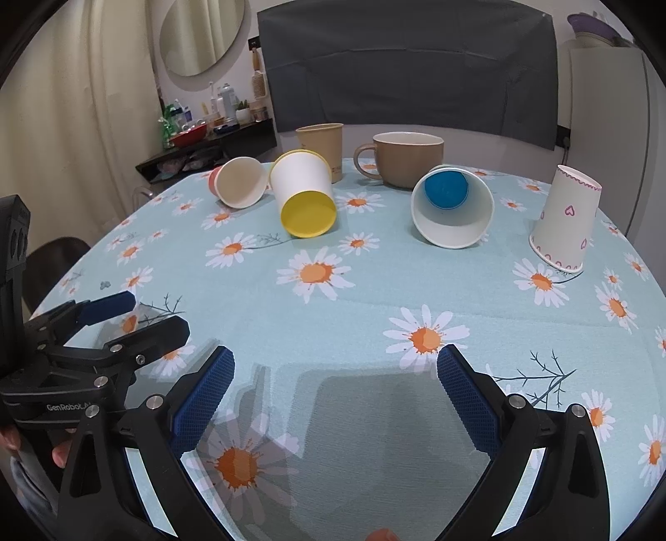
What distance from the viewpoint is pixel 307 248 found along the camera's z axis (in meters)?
0.237

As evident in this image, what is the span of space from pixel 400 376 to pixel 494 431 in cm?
7.8

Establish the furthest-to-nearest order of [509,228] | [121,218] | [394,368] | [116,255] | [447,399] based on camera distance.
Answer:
[121,218], [116,255], [509,228], [394,368], [447,399]

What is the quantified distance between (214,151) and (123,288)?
0.880m

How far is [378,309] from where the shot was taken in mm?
172

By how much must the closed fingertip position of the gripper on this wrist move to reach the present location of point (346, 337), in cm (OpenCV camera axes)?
(0.8, 0.2, 2.8)

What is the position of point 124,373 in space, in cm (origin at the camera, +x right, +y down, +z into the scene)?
(-8.8, 4.1, 7.6)

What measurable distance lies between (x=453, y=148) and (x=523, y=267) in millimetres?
812

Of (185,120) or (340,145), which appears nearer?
(340,145)

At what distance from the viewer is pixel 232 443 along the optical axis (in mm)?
108

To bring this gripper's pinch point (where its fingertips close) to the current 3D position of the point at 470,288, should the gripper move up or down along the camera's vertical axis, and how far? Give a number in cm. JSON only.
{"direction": "up", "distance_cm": 2.8}

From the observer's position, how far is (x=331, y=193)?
0.773 feet

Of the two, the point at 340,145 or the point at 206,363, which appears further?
the point at 340,145

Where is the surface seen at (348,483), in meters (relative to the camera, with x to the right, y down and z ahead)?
(0.007, 0.096, 0.091)

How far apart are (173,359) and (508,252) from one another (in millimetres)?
298

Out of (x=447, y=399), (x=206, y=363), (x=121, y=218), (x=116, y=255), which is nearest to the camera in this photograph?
(x=206, y=363)

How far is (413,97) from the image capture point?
706 millimetres

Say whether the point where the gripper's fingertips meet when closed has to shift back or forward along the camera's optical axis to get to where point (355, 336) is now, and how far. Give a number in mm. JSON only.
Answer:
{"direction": "forward", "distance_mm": 28}

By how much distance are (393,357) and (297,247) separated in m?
0.141

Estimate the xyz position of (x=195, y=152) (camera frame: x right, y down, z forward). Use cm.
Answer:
(-55.8, -50.7, 84.9)

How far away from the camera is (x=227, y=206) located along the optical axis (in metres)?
0.347

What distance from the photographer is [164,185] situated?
3.402 feet

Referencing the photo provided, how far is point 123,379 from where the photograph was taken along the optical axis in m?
0.072

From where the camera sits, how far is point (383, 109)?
2.541 feet

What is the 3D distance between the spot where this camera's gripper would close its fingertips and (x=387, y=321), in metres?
0.050

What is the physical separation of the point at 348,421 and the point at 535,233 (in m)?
0.252

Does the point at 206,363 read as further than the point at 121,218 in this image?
No
